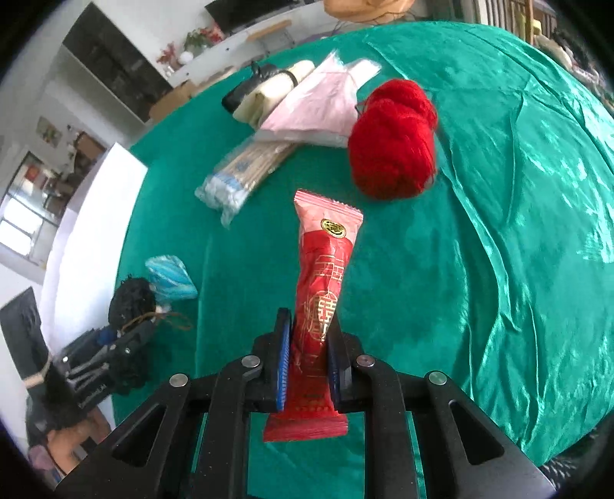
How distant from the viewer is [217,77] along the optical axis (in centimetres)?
198.7

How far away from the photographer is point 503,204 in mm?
129

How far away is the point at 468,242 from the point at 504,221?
37 millimetres

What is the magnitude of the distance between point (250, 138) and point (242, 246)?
0.385ft

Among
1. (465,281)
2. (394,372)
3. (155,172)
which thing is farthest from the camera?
(155,172)

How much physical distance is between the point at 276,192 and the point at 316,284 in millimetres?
132

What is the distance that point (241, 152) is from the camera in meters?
0.221

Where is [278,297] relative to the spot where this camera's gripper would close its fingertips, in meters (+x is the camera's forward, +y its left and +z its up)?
(0.044, 0.020, 0.005)

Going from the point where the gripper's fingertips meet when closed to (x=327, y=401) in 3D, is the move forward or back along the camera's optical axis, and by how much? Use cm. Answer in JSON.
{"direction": "back", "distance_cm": 4.4}

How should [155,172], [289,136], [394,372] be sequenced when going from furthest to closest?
1. [155,172]
2. [289,136]
3. [394,372]

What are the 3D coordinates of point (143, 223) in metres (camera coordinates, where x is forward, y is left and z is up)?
(0.310, 0.253, 0.049)

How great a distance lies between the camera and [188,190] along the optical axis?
28.2 cm

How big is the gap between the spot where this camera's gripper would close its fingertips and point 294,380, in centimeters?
4.3

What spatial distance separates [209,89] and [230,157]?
42.9 cm

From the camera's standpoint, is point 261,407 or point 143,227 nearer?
point 261,407

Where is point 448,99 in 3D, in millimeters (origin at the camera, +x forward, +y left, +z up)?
(182, -157, 169)

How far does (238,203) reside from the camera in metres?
0.208

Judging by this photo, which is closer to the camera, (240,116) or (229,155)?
(229,155)

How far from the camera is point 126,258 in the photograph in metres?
0.298

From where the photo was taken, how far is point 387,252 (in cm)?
15.4

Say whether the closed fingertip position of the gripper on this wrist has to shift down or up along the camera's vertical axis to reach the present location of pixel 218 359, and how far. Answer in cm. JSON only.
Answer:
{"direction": "down", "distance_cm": 4.9}

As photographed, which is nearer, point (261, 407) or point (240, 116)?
point (261, 407)

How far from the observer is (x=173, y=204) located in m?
0.287

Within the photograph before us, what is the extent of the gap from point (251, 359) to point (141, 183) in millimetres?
463

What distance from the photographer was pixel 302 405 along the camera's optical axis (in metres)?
0.084

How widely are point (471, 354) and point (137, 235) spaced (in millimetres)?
420

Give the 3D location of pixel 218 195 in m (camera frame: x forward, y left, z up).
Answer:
(0.209, 0.081, 0.056)
